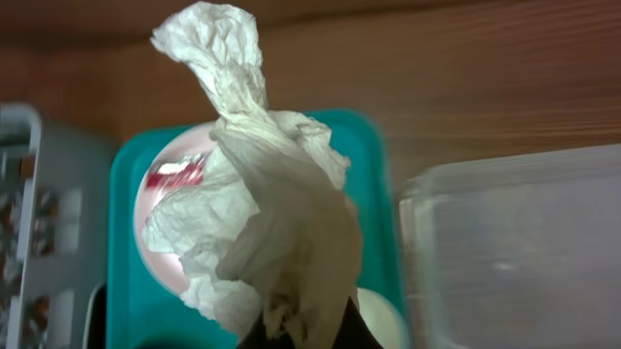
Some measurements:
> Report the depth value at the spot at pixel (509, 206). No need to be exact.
It's about 13in away.
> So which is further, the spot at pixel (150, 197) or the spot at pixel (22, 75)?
It would be the spot at pixel (22, 75).
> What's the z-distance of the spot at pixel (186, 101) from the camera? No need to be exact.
15in.
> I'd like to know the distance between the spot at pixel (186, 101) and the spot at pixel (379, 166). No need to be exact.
About 9in.
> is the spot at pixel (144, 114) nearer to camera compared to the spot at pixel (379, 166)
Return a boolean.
false
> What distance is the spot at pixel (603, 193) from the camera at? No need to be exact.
12in, roughly.
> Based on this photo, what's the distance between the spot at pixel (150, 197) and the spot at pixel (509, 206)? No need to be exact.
Somewhere around 15in.
